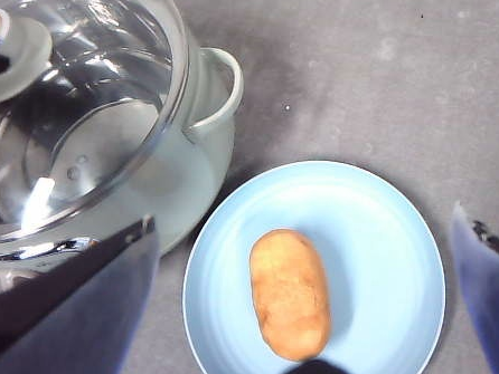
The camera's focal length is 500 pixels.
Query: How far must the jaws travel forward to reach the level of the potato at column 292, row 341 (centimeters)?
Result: 15.7 centimeters
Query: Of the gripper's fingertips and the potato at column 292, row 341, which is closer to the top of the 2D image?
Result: the gripper's fingertips
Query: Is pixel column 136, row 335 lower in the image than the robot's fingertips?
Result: yes
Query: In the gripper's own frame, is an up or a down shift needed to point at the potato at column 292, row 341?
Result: down
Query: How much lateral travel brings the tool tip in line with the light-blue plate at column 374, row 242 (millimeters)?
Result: 55 millimeters right
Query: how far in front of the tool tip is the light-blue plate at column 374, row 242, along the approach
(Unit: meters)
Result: 0.239 meters
